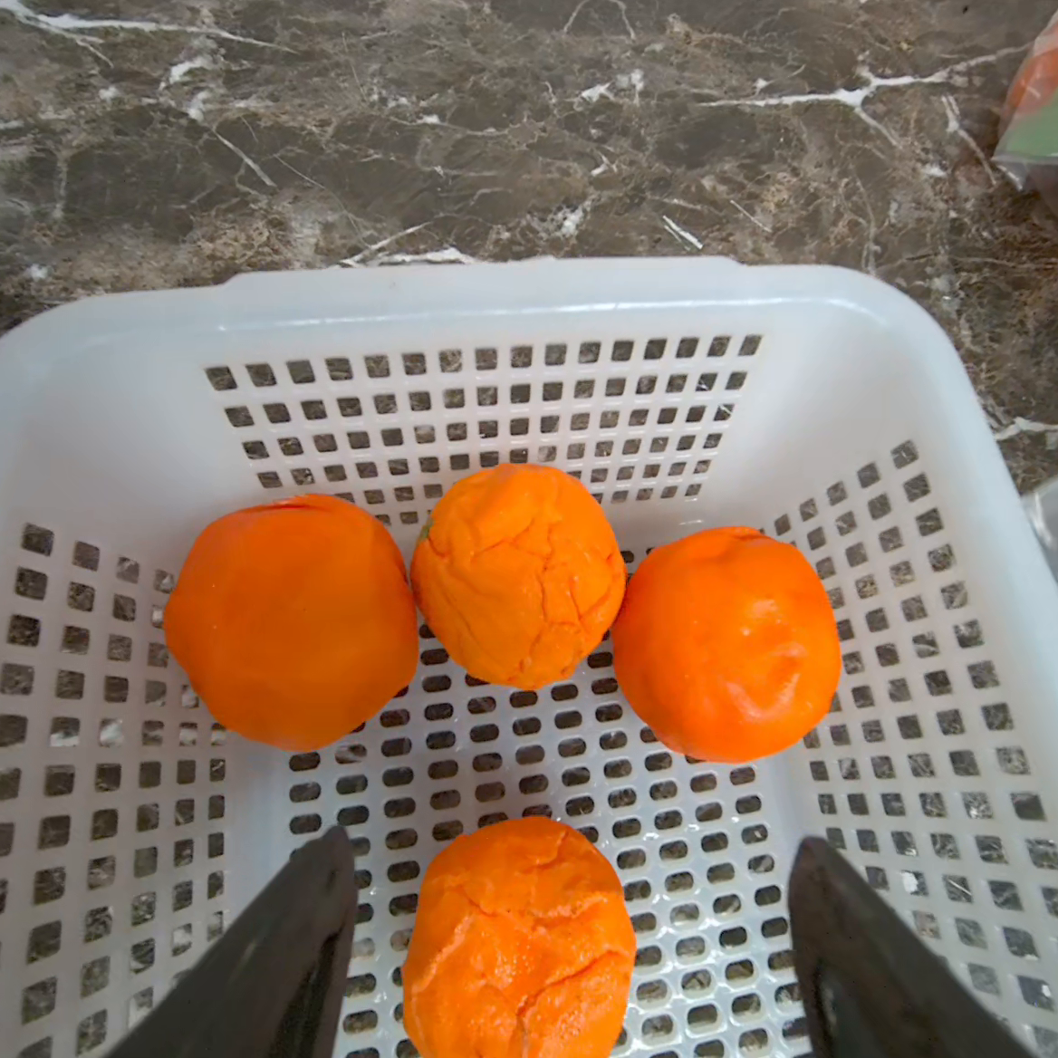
From the image, the width of the round orange @ <726, 629> is estimated at 6.8 cm.
The round orange @ <726, 629> has a depth from the camera of 17.7 cm.
